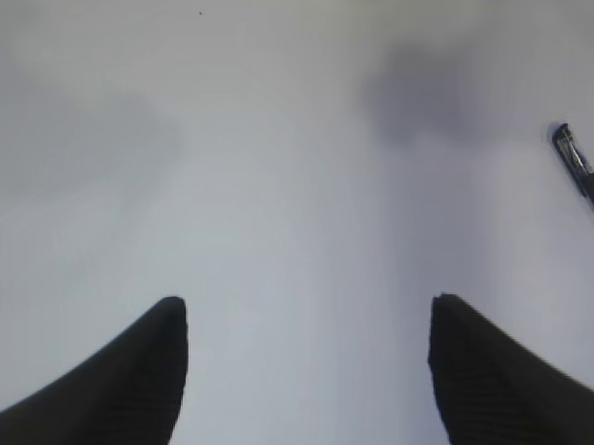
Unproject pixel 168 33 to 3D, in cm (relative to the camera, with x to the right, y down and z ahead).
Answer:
(-9.0, -13.2, 33.2)

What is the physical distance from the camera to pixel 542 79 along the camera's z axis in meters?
0.33

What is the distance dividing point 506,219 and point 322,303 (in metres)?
0.14

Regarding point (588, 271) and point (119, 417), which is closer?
point (119, 417)

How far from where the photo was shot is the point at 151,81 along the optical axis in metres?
0.33

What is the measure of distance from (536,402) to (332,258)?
0.852ft

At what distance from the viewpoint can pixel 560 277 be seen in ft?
1.09

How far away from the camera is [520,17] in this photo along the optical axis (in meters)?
0.33

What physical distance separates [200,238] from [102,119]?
108 millimetres

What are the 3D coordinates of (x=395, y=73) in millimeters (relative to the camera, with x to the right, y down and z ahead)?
(69, -104, 331)

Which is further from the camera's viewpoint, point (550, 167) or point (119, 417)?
point (550, 167)

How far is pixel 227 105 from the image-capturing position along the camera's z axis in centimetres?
33.2

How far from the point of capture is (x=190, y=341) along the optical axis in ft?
1.10

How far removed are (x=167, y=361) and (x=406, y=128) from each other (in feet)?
0.88

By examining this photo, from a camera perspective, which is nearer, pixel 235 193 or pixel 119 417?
pixel 119 417

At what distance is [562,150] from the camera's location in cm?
32.8

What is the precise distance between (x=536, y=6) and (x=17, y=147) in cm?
37.4

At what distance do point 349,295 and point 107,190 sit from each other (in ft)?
0.60

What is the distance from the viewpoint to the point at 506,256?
0.33m

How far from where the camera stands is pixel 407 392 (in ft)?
1.10

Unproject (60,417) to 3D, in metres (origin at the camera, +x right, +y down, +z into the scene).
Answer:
(-0.034, 0.028, 0.071)
